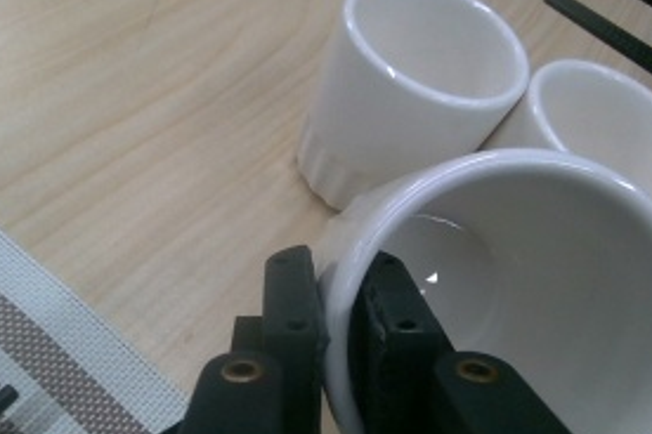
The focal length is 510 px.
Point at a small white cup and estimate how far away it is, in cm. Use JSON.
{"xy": [426, 64], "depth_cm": 19.1}
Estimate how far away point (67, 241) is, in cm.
16.9
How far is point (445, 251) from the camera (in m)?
0.164
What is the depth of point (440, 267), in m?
0.166
